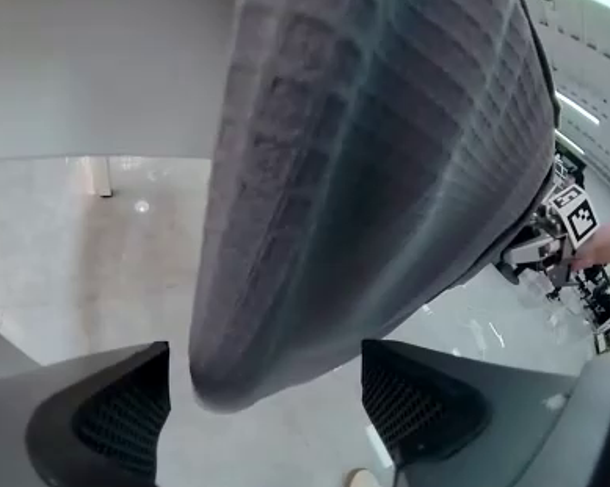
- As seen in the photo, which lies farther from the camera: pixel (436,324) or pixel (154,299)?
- pixel (436,324)
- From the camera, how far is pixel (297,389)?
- 65.8 cm
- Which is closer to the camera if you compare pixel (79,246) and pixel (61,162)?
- pixel (79,246)
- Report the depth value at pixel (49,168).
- 76.2 cm
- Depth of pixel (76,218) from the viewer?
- 67.5 cm
